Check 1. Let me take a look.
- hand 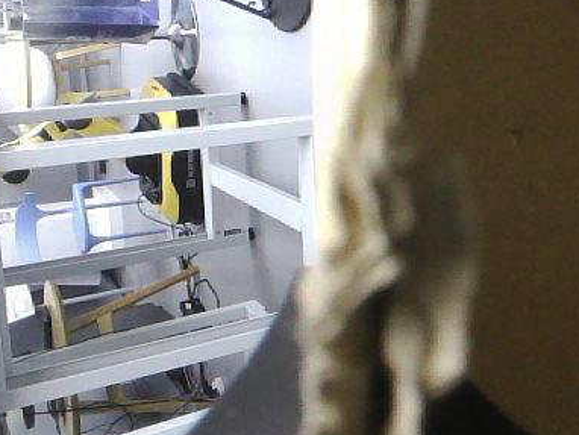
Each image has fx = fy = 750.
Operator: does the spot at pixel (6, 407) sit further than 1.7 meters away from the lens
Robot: Yes
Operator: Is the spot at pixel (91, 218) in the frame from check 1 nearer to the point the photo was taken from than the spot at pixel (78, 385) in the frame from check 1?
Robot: No
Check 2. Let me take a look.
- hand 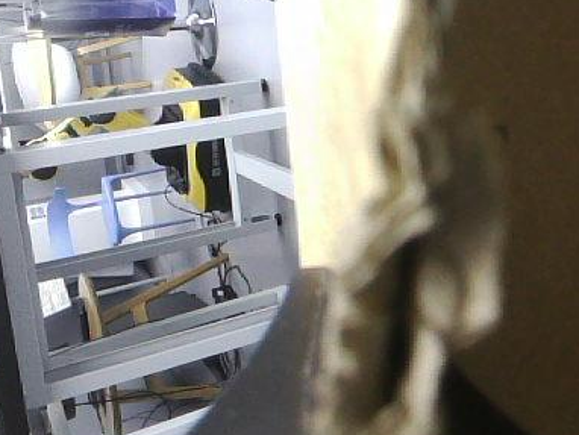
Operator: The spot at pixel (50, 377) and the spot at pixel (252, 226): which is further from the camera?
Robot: Between the spot at pixel (50, 377) and the spot at pixel (252, 226), the greater distance from the camera belongs to the spot at pixel (252, 226).
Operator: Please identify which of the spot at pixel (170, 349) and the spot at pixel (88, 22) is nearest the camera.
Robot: Depth-wise, of the spot at pixel (170, 349) and the spot at pixel (88, 22), the nearer is the spot at pixel (170, 349).
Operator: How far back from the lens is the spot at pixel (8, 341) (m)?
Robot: The distance from the camera to the spot at pixel (8, 341) is 2.08 meters.
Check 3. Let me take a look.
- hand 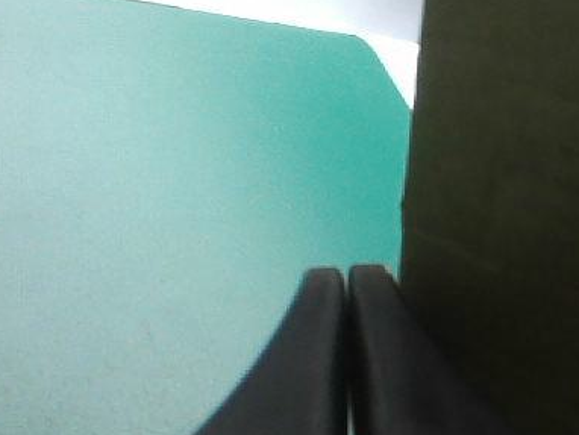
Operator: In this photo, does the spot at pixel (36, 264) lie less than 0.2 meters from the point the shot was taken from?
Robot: No
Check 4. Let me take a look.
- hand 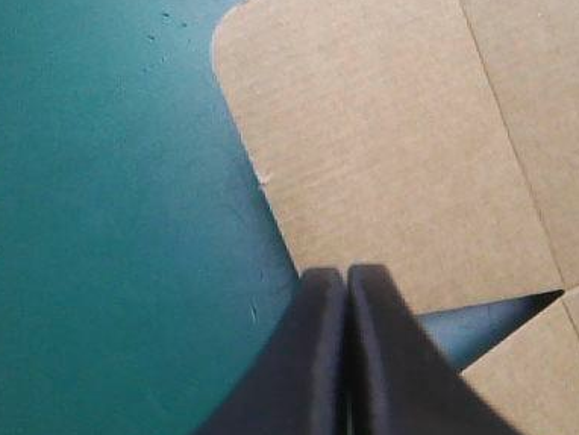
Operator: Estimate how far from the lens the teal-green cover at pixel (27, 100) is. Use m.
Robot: In camera coordinates, the teal-green cover at pixel (27, 100) has a depth of 0.34 meters.
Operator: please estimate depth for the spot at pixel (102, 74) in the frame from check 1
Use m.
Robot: The camera sees the spot at pixel (102, 74) in the frame from check 1 at a depth of 5.32 meters.
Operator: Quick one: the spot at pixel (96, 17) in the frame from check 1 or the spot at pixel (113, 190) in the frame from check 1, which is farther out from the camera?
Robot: Measured from the camera, the farther of the spot at pixel (113, 190) in the frame from check 1 and the spot at pixel (96, 17) in the frame from check 1 is the spot at pixel (113, 190) in the frame from check 1.
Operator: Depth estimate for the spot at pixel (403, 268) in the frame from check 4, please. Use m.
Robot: The camera is separated from the spot at pixel (403, 268) in the frame from check 4 by 0.26 meters.
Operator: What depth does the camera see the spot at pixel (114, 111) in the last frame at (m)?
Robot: The range from the camera to the spot at pixel (114, 111) in the last frame is 0.34 meters.
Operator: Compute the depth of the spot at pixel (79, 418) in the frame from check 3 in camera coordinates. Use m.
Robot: The depth of the spot at pixel (79, 418) in the frame from check 3 is 0.40 meters.
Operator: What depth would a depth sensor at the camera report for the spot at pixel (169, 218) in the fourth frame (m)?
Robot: Along the camera's viewing axis, the spot at pixel (169, 218) in the fourth frame is 0.34 meters out.
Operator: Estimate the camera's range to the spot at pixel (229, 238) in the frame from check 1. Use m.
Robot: The camera is separated from the spot at pixel (229, 238) in the frame from check 1 by 3.68 meters.
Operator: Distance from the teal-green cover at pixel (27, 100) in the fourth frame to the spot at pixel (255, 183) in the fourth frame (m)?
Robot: Measured point to point, the spot at pixel (255, 183) in the fourth frame and the teal-green cover at pixel (27, 100) in the fourth frame are 0.11 meters apart.
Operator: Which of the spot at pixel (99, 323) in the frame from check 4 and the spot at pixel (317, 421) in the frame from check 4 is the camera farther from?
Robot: Depth comparison of the spot at pixel (99, 323) in the frame from check 4 and the spot at pixel (317, 421) in the frame from check 4: the farther is the spot at pixel (99, 323) in the frame from check 4.
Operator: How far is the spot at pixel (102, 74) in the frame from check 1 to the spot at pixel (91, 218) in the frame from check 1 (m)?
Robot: The distance from the spot at pixel (102, 74) in the frame from check 1 to the spot at pixel (91, 218) in the frame from check 1 is 1.04 meters.
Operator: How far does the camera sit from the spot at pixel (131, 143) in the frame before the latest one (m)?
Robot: From where the picture was taken, the spot at pixel (131, 143) in the frame before the latest one is about 0.53 meters away.
